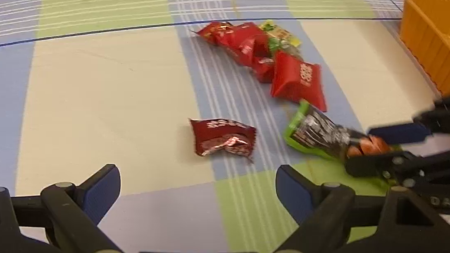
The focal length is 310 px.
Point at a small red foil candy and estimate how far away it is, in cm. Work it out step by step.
Pixel: (214, 134)
Opposite edges: (194, 136), (255, 139)
Apparent size = √((255 − 194)² + (139 − 136)²) = 61 px
Real size ≈ 4.6 cm
Depth = focal length × real size ÷ apparent size = 310 × 4.6 ÷ 61 = 23.4 cm
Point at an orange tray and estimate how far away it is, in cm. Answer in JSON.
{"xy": [448, 24], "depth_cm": 38.2}
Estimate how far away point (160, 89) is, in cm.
26.2
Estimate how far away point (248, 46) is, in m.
0.268
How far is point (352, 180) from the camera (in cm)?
22.0
